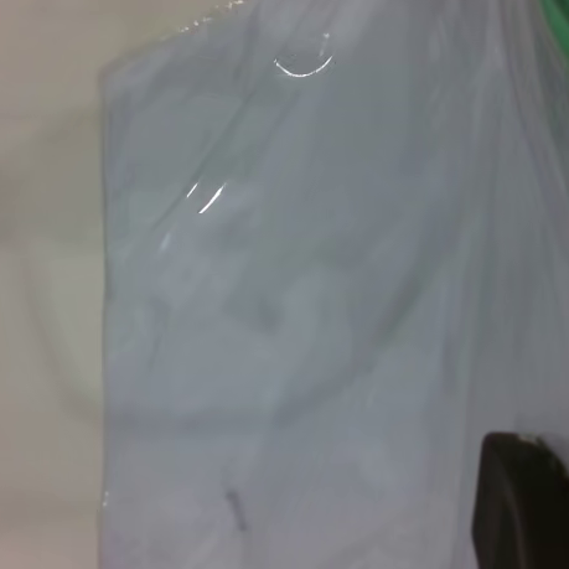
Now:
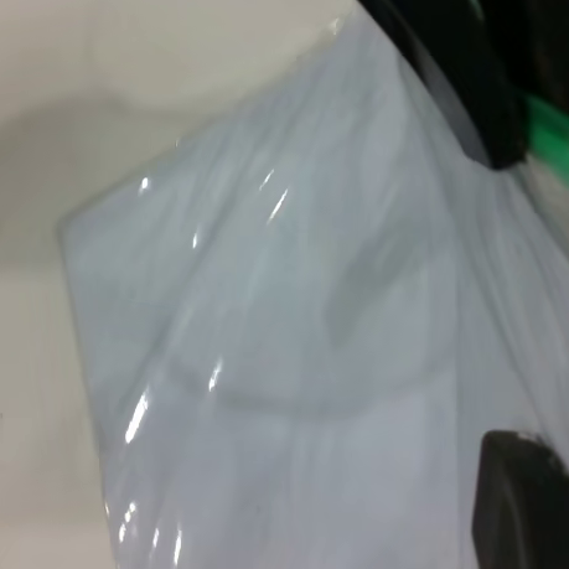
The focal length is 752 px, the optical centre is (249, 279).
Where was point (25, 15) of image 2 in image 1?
out of view
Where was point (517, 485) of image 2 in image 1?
on the gripper
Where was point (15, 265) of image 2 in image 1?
out of view
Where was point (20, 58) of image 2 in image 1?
out of view
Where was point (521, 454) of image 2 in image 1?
on the gripper
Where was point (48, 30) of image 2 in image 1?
out of view
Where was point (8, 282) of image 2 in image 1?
out of view
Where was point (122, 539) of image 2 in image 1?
out of view
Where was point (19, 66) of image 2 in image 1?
out of view
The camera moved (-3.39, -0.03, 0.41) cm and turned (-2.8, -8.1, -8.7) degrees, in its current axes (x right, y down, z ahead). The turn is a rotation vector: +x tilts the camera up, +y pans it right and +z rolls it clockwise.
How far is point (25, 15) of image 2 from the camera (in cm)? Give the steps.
In image 1: out of view, so can't triangulate
Depth ≈ 53.6 cm
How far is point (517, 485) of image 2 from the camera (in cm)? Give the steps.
In image 1: it moves with the camera, so can't triangulate
Depth ≈ 10.4 cm
